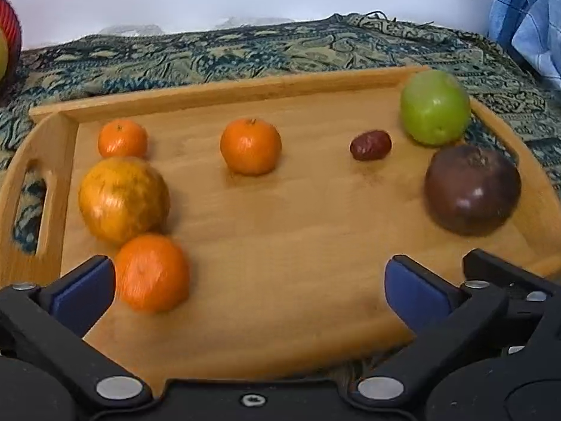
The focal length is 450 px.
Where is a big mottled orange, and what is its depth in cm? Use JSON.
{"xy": [124, 199], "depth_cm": 23.1}
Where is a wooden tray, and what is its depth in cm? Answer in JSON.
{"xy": [303, 253], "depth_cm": 25.6}
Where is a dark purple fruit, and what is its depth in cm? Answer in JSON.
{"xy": [473, 189], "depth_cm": 24.3}
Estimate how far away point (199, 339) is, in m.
0.210
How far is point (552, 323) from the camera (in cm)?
7.0
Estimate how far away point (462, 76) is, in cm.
47.2
